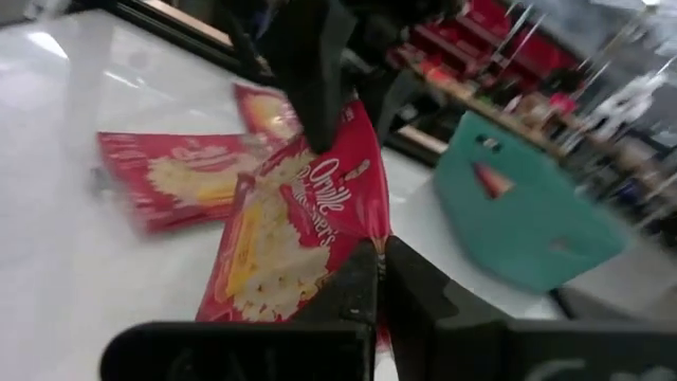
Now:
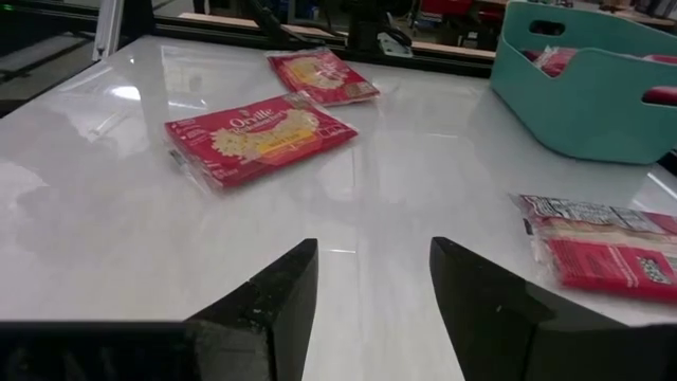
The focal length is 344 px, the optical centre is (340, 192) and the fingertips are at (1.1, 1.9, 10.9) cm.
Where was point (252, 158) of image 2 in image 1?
[189, 202]
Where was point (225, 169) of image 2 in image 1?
[156, 209]
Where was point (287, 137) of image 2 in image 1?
[233, 186]
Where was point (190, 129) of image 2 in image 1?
[126, 148]
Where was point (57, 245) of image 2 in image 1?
out of view
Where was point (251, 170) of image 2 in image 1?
[182, 216]
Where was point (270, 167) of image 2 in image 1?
[205, 218]
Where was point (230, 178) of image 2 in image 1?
[157, 221]
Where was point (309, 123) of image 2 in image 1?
[260, 175]
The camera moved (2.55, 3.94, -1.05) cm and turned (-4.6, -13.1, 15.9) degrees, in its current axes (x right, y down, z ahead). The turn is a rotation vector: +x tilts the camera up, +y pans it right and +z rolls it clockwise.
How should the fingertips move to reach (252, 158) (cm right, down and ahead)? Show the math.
Same point in image 1: (189, 202)
Lens distortion: small
With the camera's turn undone = (189, 202) rotated by (4.6, 13.1, -15.9) degrees = (279, 203)
Disparity in y = 203 - 158 = 45 px
Pixels from centre = 203 - 192 = 11 px
Depth = (focal length * move down - pixels from centre * move ahead) / disparity = (344 * 3.94 - 11 * (-1.05)) / 45 = (1355.36 - (-11.55)) / 45 = 1366.91 / 45 = 30.4 cm
Right of the camera = (x - centre x) * depth / focal length = (252 - 340) * 30.4 / 344 = -7.8 cm
Down from the camera = (y - centre y) * depth / focal length = (158 - 192) * 30.4 / 344 = -3.0 cm
From the fingertips = (right, down, depth) - fingertips = (-7.8, -3.0, 30.4) - (1.1, 1.9, 10.9) = (-8.9, -4.9, 19.5) cm
Would the fingertips close on that exact spot? no
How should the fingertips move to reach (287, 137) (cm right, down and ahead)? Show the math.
Same point in image 1: (233, 186)
Lens distortion: small
With the camera's turn undone = (233, 186) rotated by (4.6, 13.1, -15.9) degrees = (312, 177)
Disparity in y = 177 - 137 = 40 px
Pixels from centre = 177 - 192 = -15 px
Depth = (focal length * move down - pixels from centre * move ahead) / disparity = (344 * 3.94 - (-15) * (-1.05)) / 40 = (1355.36 - 15.75) / 40 = 1339.61 / 40 = 33.5 cm
Right of the camera = (x - centre x) * depth / focal length = (287 - 340) * 33.5 / 344 = -5.2 cm
Down from the camera = (y - centre y) * depth / focal length = (137 - 192) * 33.5 / 344 = -5.4 cm
From the fingertips = (right, down, depth) - fingertips = (-5.2, -5.4, 33.5) - (1.1, 1.9, 10.9) = (-6.3, -7.3, 22.6) cm
Would the fingertips close on that exact spot? no
